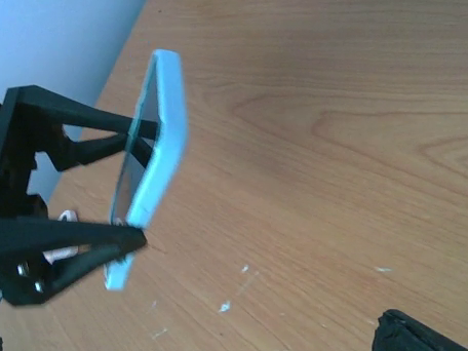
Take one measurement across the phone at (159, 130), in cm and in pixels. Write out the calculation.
Actual size: about 9.0 cm
Opposite edges: (136, 225), (178, 54)
Apparent size = sqrt((178 - 136)^2 + (225 - 54)^2) = 176 px
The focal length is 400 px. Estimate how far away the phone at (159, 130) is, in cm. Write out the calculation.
Distance from the camera = focal length * actual size / apparent size = 400 * 9.0 / 176 = 20.5 cm
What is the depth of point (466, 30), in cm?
27.9
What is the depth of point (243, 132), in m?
0.405
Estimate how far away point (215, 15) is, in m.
0.504
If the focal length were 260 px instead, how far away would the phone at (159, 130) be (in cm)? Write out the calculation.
Distance from the camera = focal length * actual size / apparent size = 260 * 9.0 / 176 = 13.3 cm
